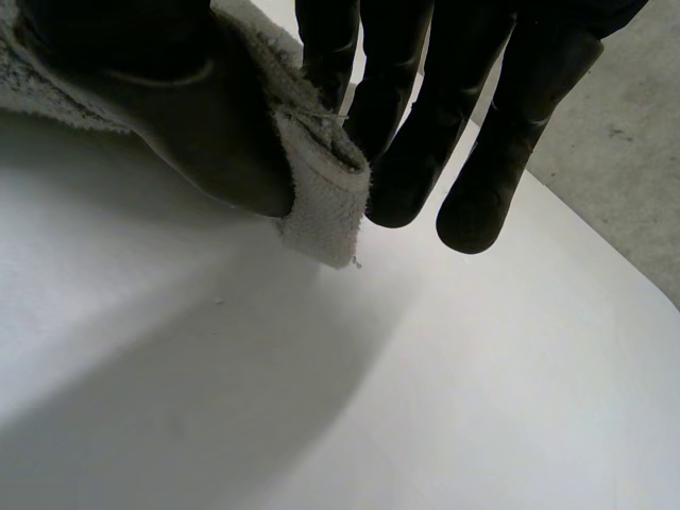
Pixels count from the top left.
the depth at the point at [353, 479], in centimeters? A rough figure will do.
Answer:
16 centimeters
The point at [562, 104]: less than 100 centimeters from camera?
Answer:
yes
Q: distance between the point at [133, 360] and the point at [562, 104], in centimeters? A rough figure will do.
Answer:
61 centimeters
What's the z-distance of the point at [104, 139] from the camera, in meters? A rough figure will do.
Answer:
0.19 meters
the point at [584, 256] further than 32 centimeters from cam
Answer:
yes
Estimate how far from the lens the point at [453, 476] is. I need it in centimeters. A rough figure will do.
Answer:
18 centimeters
